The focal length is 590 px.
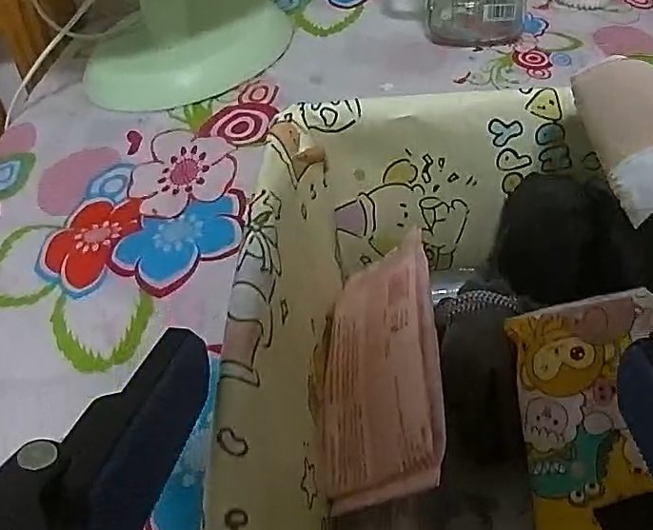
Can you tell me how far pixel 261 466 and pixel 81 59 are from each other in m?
0.45

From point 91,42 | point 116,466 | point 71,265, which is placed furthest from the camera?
point 91,42

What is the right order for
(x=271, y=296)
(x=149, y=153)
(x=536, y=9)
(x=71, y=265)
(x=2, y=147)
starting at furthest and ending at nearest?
(x=536, y=9) → (x=2, y=147) → (x=149, y=153) → (x=71, y=265) → (x=271, y=296)

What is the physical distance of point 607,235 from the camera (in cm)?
15.4

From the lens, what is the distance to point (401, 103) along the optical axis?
7.10 inches

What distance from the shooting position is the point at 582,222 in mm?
159

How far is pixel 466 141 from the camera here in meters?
0.18

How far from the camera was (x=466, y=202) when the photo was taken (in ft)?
0.66

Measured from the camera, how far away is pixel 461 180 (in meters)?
0.20

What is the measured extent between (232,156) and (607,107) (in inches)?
9.46

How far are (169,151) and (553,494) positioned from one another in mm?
291

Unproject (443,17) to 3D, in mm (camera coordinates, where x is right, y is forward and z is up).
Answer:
(79, 376, 171)

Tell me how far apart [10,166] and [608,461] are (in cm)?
39.0

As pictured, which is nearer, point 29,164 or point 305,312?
point 305,312

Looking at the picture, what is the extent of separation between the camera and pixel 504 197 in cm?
19.9

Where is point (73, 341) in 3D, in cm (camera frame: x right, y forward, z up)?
(-12.0, 26.0, -3.9)

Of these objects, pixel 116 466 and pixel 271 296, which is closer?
pixel 116 466

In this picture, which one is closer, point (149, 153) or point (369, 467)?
point (369, 467)

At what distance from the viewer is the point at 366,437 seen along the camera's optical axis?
158 millimetres

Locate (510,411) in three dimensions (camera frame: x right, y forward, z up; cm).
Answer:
(5.1, 16.0, -4.3)

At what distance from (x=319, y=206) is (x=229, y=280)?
9.0 centimetres

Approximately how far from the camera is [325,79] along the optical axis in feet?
1.26

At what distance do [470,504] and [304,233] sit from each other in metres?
0.10
